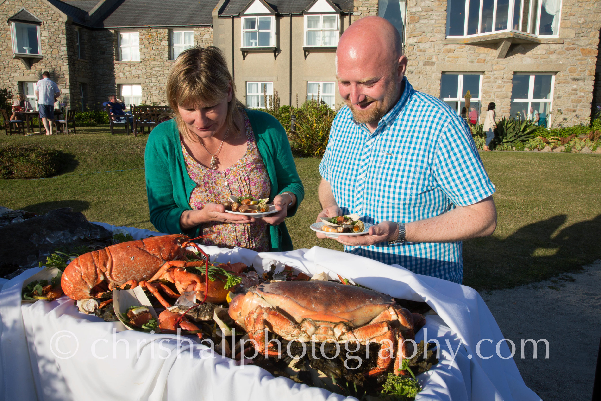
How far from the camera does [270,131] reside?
9.13 feet

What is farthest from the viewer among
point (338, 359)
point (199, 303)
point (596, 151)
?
point (596, 151)

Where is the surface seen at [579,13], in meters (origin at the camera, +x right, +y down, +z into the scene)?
(12.08, -8.10, 16.08)

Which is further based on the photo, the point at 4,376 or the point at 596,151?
the point at 596,151

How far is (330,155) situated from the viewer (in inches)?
103

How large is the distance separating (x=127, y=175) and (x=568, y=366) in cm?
1042

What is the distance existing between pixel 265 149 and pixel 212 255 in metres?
0.89

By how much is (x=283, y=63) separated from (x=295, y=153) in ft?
39.9

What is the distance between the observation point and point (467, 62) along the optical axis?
670 inches

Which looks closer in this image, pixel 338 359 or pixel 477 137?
pixel 338 359

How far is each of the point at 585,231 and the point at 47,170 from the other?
41.9 feet

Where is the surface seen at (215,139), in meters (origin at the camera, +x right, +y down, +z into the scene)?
(-0.61, -0.44, 2.67)

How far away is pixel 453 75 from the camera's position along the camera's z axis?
17547 mm

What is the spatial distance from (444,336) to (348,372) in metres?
0.45

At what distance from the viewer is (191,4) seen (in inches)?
1027

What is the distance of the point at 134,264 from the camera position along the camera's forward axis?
1.78 m

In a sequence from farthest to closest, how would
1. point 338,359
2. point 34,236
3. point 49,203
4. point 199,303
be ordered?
1. point 49,203
2. point 34,236
3. point 199,303
4. point 338,359

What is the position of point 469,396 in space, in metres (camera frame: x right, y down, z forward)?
(0.63, 0.72, 1.37)

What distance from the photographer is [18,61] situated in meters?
24.5

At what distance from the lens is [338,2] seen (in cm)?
2295

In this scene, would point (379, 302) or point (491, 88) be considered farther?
point (491, 88)

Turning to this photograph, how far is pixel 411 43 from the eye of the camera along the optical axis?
16906 mm

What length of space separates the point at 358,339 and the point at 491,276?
4.50 metres
